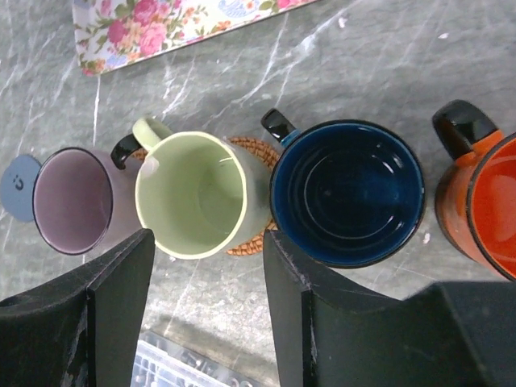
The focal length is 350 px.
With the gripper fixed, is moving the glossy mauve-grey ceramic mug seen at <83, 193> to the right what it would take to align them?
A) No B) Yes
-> B
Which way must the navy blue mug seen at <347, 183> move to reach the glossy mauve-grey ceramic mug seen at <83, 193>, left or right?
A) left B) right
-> A
